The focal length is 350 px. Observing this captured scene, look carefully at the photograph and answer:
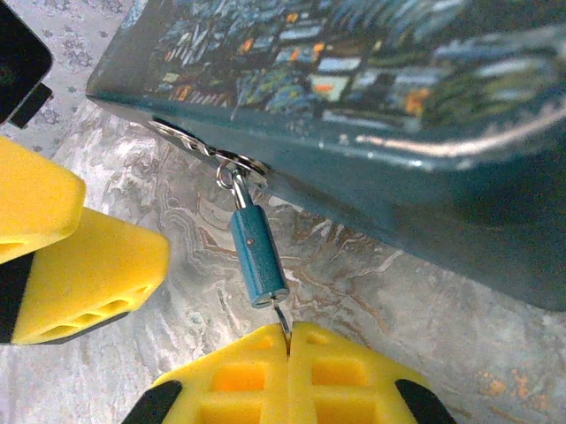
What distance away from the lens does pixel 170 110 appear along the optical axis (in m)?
0.09

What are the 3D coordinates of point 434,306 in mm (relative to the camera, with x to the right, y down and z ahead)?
(41, 26, 94)

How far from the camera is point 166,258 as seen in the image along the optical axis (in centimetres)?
12.7

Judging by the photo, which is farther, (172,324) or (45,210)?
(172,324)

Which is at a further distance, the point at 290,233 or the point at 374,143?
the point at 290,233

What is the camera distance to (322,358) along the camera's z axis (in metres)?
0.07

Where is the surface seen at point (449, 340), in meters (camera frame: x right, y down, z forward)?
(0.043, 0.033, 0.089)

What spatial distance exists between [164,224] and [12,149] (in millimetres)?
138

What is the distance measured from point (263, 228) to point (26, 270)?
3.90 inches

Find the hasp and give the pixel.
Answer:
(190, 142)

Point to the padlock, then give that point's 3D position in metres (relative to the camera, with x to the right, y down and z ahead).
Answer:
(258, 252), at (-0.007, 0.010, 0.090)

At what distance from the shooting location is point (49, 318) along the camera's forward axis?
0.401ft

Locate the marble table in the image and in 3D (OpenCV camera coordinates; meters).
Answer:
[398, 309], at (0.033, 0.028, 0.100)

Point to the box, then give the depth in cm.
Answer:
(398, 98), 4.2 cm

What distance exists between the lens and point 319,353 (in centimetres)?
7.4

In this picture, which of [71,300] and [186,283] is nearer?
[71,300]

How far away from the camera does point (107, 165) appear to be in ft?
1.08

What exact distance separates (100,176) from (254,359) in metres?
0.31

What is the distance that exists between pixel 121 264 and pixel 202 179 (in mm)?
86

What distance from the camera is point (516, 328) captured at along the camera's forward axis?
0.08 m

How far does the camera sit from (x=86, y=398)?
0.19 meters

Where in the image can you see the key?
[281,316]
